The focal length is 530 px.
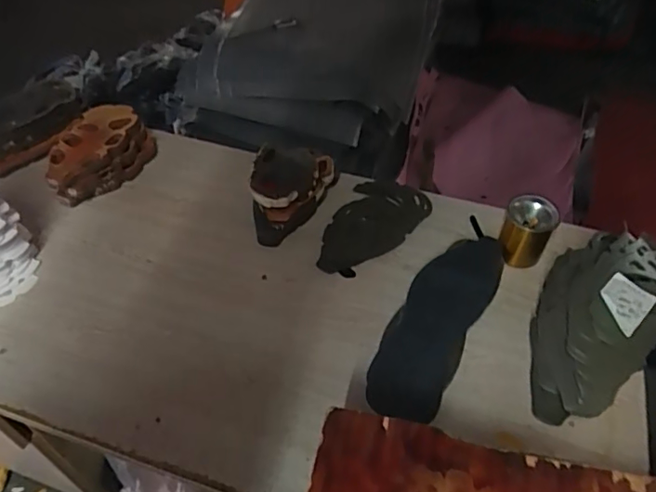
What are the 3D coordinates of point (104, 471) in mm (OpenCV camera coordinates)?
(-456, 459, 1086)

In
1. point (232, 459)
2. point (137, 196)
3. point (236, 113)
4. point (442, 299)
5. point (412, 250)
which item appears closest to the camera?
point (232, 459)

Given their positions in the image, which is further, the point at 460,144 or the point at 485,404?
the point at 460,144

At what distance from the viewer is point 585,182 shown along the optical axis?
1.58 meters

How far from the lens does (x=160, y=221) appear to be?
91.9 centimetres

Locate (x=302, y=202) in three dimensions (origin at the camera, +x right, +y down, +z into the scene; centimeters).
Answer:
(-4.1, -6.9, 85.3)

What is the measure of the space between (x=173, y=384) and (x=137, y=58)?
1.71m

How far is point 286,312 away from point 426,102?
4.156 ft

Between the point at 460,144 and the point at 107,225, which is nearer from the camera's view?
the point at 107,225

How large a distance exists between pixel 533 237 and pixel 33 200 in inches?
32.22

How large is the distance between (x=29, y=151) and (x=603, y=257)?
3.141 feet

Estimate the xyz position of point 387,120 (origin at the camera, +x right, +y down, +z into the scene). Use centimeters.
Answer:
(16.1, -33.9, 143.5)

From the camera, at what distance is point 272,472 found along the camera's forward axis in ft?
2.06

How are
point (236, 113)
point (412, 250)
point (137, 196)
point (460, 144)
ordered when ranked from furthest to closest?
point (460, 144), point (236, 113), point (137, 196), point (412, 250)

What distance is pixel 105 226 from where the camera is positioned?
0.89m

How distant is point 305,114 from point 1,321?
903 millimetres

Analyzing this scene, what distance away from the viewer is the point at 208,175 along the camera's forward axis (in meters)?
0.98

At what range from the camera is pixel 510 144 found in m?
1.73

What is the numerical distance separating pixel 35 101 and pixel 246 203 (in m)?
0.47

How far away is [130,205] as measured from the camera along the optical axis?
3.064 feet

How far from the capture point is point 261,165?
2.845 feet

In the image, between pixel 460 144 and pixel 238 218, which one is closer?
pixel 238 218

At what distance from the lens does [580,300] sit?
24.36 inches
